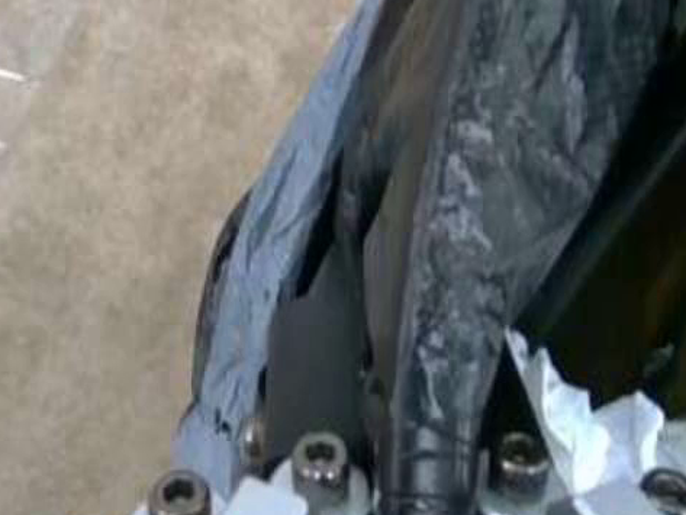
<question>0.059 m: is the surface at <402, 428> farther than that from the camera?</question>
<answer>yes</answer>
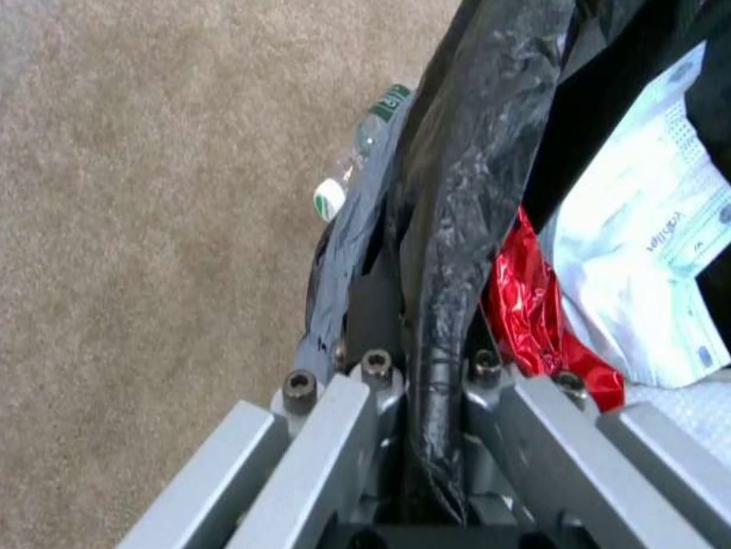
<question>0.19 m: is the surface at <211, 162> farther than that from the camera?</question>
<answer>yes</answer>
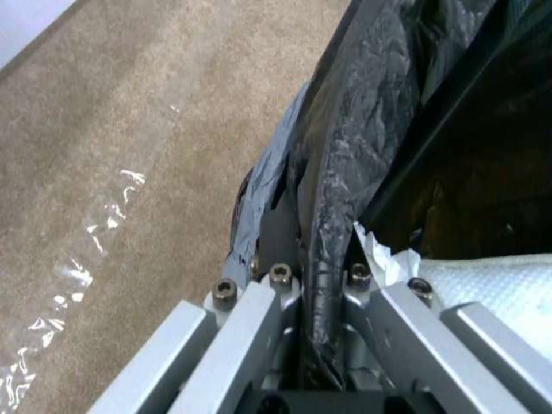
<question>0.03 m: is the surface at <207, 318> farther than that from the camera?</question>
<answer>yes</answer>
